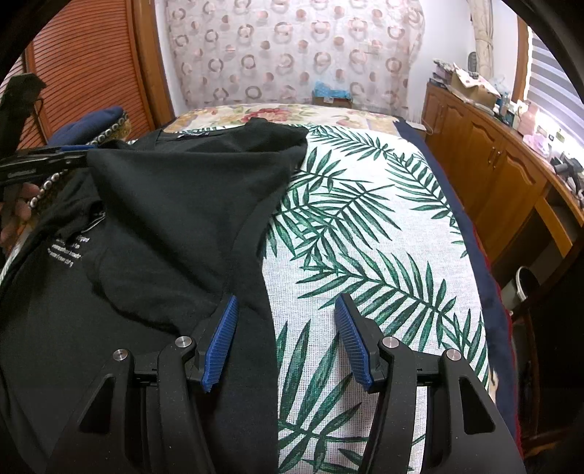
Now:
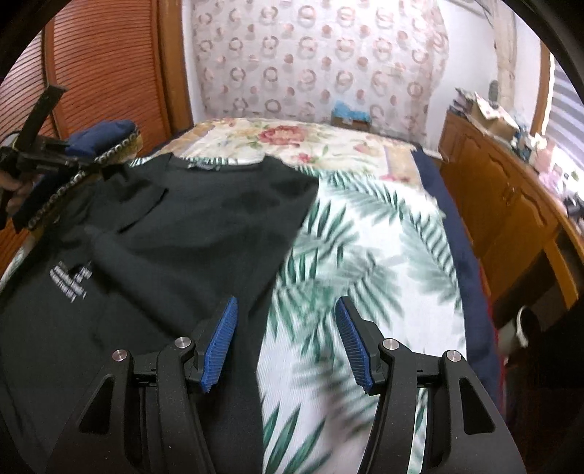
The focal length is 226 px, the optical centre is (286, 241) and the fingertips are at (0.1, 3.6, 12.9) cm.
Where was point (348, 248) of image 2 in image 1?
[337, 181]
